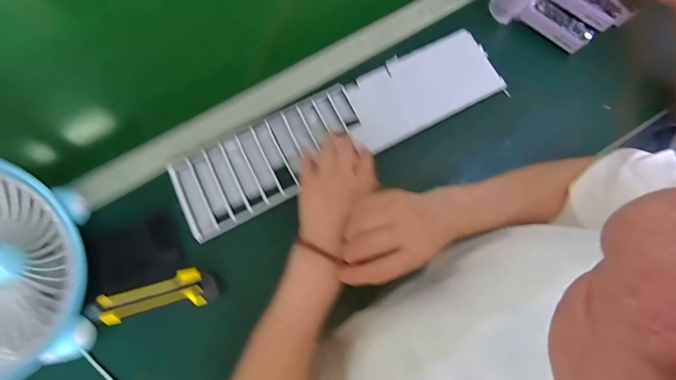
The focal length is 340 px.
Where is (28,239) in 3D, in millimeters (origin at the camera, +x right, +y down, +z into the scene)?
(-311, 50, 341)

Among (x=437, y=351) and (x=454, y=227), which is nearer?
(x=437, y=351)

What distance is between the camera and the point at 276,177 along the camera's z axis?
453mm

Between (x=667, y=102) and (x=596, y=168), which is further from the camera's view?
(x=667, y=102)

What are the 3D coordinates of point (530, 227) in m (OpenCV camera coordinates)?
(0.193, 0.038, 0.340)

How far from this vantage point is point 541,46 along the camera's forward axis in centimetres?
52.1

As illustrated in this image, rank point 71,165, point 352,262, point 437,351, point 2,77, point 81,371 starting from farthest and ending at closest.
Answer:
point 71,165 → point 2,77 → point 81,371 → point 352,262 → point 437,351

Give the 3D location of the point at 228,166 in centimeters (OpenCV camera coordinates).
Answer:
(-14.8, -3.2, 45.9)

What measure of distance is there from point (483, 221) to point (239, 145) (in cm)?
32.1

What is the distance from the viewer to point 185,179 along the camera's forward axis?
45.1 centimetres

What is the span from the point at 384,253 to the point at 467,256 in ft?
0.333

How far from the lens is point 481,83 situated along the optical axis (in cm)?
49.4

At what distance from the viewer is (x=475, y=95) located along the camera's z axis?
1.613 ft

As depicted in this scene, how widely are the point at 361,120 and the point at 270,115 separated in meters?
0.127

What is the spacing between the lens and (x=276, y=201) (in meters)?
0.443

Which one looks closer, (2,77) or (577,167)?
(577,167)

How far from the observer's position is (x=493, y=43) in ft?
1.664

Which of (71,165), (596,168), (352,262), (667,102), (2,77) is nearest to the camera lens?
(352,262)

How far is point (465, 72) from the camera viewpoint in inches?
19.46

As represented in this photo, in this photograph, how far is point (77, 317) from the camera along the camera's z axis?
391 millimetres

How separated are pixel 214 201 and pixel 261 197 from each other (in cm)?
6.1

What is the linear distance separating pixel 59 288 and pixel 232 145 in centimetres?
25.0

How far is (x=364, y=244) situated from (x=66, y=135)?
2.597 feet
